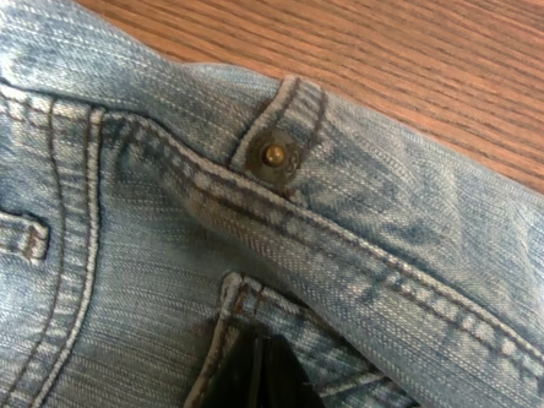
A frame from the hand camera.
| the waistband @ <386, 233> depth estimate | 0.138m |
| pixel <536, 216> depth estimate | 0.147m |
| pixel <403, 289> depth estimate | 0.133m |
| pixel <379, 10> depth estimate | 0.154m |
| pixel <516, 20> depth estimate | 0.154m |
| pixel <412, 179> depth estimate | 0.143m |
